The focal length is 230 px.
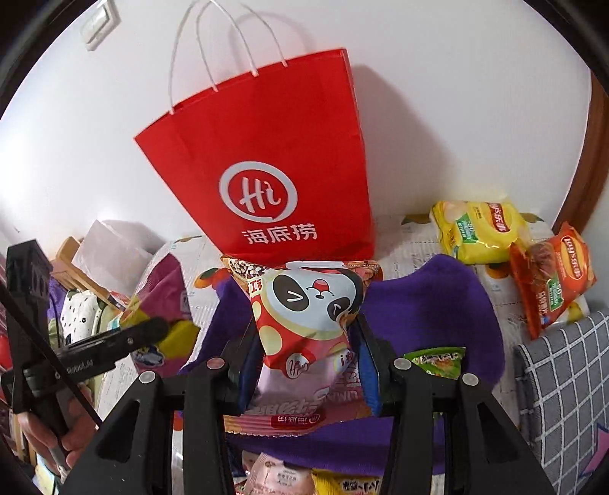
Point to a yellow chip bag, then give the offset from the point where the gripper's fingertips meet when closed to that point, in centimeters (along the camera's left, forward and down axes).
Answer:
[475, 232], offset (-22.5, 13.0, -7.3)

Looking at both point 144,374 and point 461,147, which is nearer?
point 144,374

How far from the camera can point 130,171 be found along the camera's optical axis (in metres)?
0.348

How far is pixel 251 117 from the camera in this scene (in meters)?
0.167

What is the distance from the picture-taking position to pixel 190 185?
0.232 m

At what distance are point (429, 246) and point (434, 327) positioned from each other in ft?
0.463

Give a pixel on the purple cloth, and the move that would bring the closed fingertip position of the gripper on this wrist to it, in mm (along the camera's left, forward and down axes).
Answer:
(430, 304), offset (-142, 117, 17)

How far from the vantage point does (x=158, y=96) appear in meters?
0.234

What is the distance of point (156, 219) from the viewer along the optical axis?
461 mm

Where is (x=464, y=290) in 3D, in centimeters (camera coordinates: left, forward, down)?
(-17.9, 22.6, 3.6)

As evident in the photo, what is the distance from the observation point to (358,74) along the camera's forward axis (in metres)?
0.215

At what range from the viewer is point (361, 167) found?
7.94 inches

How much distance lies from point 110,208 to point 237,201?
19.21 inches

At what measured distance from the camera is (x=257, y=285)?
88mm

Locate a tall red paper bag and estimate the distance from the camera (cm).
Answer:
[266,171], 21.1 cm

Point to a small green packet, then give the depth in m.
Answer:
[438, 359], 0.190 m

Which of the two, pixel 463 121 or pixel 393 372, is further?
pixel 463 121

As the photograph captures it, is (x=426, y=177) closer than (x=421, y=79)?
No

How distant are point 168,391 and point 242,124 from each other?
197mm

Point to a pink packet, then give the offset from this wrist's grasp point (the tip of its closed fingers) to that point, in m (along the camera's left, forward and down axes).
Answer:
(293, 412), offset (0.007, -0.055, 0.020)

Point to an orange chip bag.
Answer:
(551,273)

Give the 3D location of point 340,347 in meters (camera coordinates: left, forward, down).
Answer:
(-0.012, 0.082, 0.032)

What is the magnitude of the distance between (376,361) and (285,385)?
3.3 centimetres
